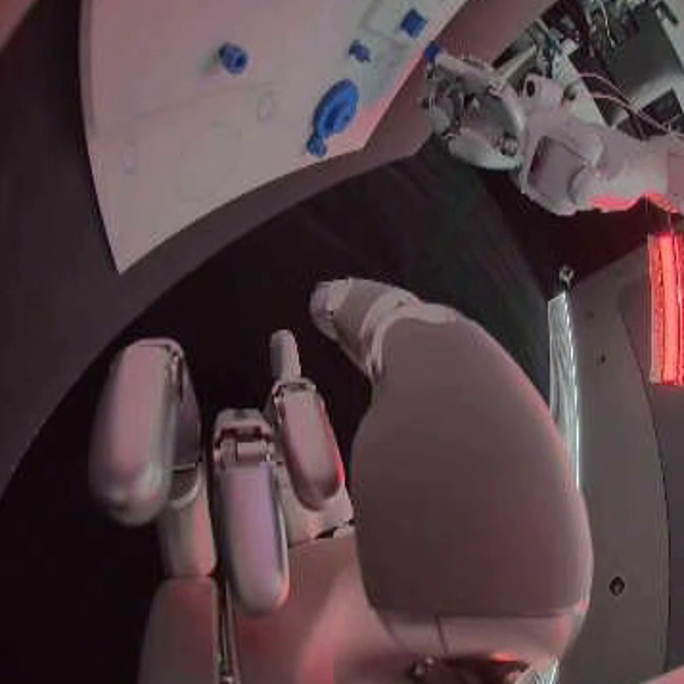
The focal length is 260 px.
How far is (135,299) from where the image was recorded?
0.216 metres

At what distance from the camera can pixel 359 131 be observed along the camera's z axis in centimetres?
35.0

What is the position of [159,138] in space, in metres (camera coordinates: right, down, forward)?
(-0.117, -0.108, 0.127)

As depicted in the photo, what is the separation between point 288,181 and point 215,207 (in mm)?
135

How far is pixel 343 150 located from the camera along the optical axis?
368 millimetres

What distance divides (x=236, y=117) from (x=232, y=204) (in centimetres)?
11.1

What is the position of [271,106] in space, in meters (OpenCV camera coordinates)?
(-0.062, -0.164, 0.189)

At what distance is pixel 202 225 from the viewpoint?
0.251 meters

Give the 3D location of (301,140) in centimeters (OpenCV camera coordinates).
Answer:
(-4.7, -18.5, 26.7)

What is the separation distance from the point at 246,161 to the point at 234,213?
7.6 centimetres

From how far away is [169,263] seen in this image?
23.7cm

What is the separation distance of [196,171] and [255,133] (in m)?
0.060

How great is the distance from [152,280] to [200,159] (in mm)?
118

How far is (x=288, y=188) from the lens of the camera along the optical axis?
349 millimetres

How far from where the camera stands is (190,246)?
0.254 meters

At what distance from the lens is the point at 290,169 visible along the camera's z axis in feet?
0.974

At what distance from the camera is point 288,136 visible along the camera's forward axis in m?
0.242

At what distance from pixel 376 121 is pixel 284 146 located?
0.645 feet
